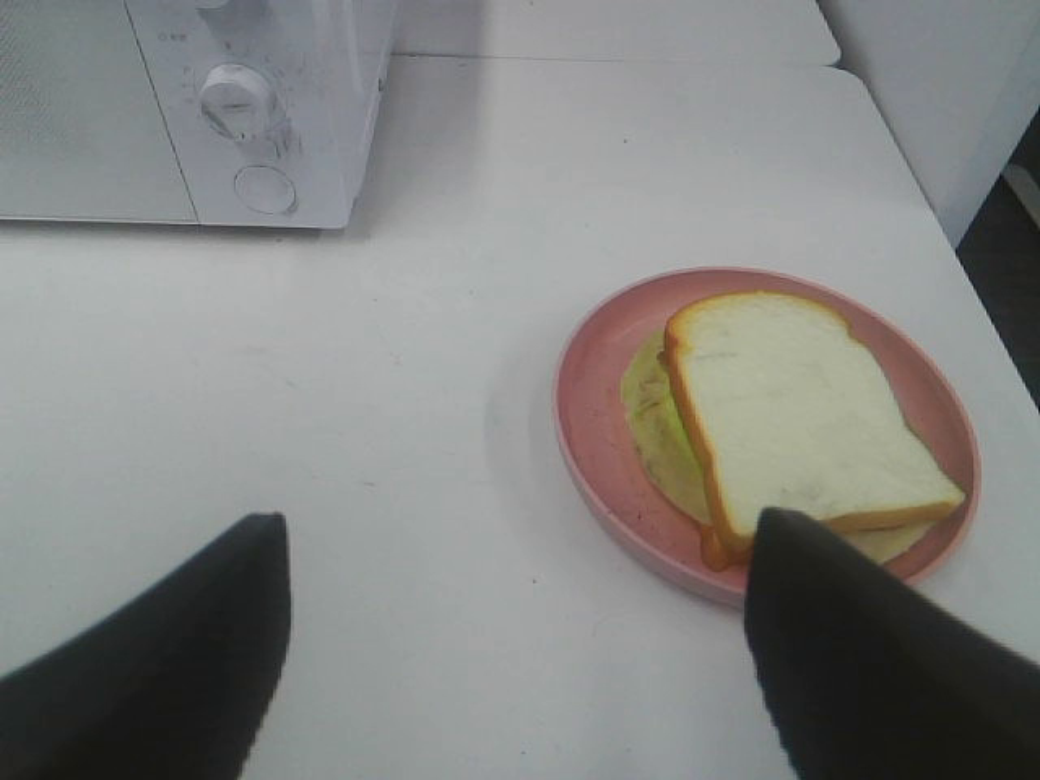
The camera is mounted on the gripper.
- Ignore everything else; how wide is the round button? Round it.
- 4cm.
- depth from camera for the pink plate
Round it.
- 42cm.
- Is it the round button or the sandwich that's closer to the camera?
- The sandwich.
